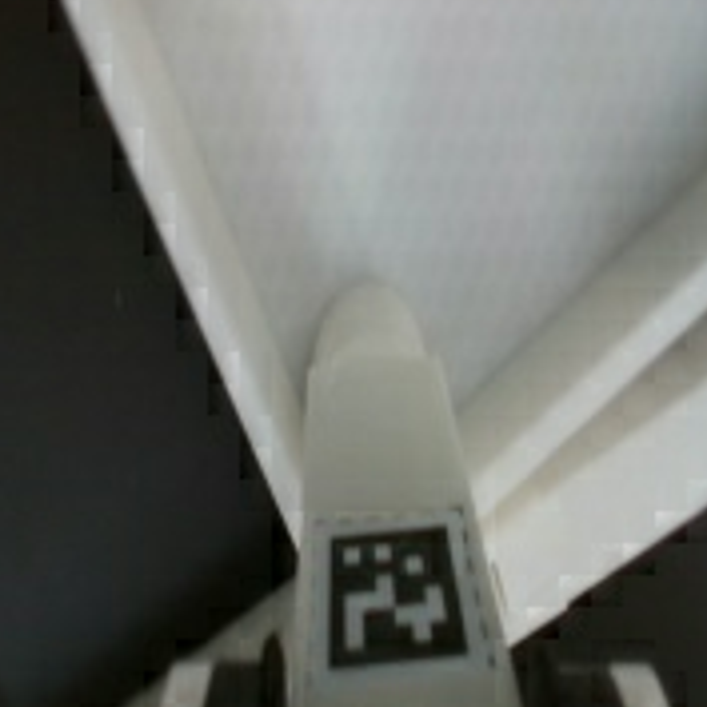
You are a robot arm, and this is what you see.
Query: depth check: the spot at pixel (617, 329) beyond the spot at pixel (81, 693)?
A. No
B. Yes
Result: A
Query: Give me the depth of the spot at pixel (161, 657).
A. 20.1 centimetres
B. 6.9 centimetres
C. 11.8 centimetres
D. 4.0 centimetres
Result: A
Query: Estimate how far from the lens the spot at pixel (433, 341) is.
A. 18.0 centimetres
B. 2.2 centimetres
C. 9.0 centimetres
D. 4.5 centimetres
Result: A
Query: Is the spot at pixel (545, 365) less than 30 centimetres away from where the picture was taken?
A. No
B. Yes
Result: B
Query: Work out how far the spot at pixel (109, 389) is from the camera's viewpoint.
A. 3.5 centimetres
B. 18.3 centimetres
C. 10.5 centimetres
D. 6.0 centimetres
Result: B
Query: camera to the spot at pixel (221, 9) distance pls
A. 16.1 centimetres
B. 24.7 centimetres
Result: A
